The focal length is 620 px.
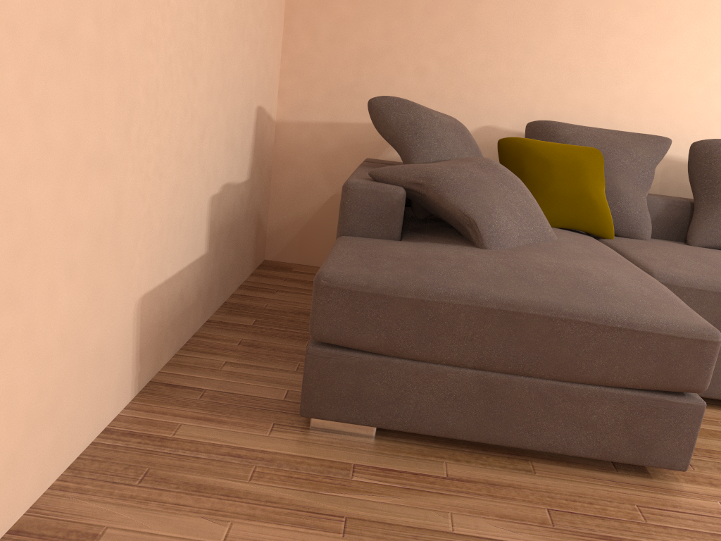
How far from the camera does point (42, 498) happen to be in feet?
5.24

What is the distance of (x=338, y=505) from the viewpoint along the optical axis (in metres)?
1.71

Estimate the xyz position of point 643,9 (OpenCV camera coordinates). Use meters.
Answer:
(1.62, -1.49, 3.56)

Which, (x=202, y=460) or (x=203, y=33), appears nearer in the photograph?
(x=202, y=460)

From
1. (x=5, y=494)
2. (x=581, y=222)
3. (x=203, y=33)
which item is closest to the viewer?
(x=5, y=494)

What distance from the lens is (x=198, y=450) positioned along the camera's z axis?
1.89 meters

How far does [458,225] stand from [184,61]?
1193mm

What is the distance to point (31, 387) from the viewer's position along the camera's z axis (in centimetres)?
149

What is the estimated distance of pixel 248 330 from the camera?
2875 millimetres

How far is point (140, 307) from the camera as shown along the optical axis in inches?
82.7

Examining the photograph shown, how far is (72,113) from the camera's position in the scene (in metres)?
1.51

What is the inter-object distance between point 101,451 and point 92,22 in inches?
46.4

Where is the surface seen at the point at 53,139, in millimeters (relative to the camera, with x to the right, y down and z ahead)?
(-710, -304, 1447)

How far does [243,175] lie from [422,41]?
4.50 feet

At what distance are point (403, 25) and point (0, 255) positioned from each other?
2943 mm

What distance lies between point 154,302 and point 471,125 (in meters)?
2.33

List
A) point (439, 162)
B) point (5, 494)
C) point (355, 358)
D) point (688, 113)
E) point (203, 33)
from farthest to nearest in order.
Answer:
point (688, 113) → point (439, 162) → point (203, 33) → point (355, 358) → point (5, 494)

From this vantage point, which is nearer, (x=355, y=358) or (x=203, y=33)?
(x=355, y=358)

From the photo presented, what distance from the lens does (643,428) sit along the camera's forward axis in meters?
1.97

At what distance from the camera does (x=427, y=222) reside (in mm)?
2927

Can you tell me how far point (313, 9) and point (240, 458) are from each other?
279 centimetres

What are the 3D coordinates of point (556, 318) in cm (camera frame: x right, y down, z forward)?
(60, 15, 190)
